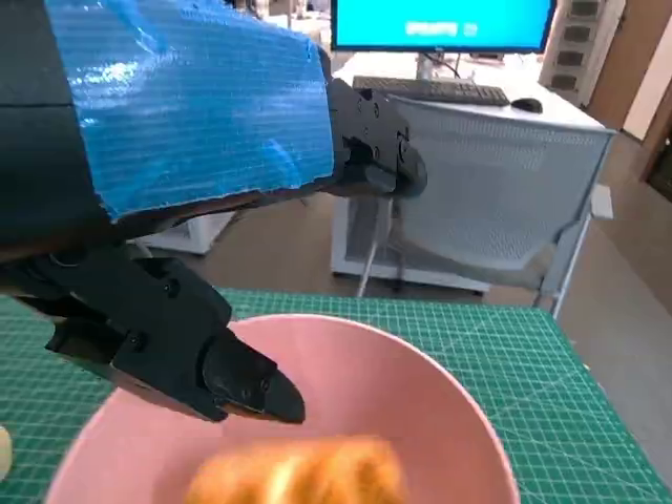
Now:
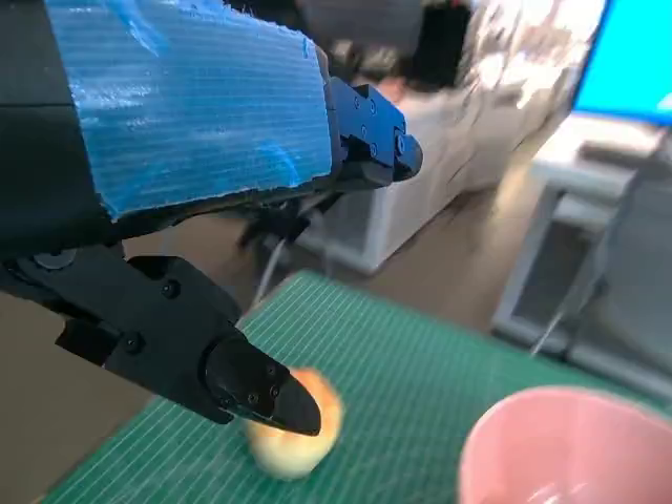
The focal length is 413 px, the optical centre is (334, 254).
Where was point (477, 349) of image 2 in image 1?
[239, 299]
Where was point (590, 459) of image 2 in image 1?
[310, 377]
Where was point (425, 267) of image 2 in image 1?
[260, 233]
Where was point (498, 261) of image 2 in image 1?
[329, 211]
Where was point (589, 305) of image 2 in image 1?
[394, 228]
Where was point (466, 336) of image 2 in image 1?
[228, 289]
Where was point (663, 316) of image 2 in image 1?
[450, 222]
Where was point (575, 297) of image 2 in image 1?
[382, 225]
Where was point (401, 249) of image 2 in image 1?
[233, 221]
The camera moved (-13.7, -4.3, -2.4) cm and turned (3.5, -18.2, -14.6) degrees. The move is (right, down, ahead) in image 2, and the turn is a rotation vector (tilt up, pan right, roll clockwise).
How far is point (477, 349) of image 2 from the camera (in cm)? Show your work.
Same point in image 1: (239, 299)
Lens distortion: small
Without the rotation = (239, 299) rotated by (-3.5, 18.2, 14.6) degrees = (359, 315)
Shift in x = 359 − 477 = -118 px
Pixels from centre = 359 − 334 = 25 px
Depth = (focal length × move right − pixels from centre × move ahead) / shift = (413 × (-13.7) − 25 × (-2.4)) / (-118) = (-5658.1 − (-60)) / (-118) = -5598.1 / (-118) = 47.4 cm
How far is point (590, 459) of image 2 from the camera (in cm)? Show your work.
Same point in image 1: (310, 377)
Lens distortion: small
Without the rotation = (310, 377) rotated by (-3.5, 18.2, 14.6) degrees = (408, 414)
Shift in x = 408 − 590 = -182 px
Pixels from centre = 408 − 334 = 74 px
Depth = (focal length × move right − pixels from centre × move ahead) / shift = (413 × (-13.7) − 74 × (-2.4)) / (-182) = (-5658.1 − (-177.6)) / (-182) = -5480.5 / (-182) = 30.1 cm
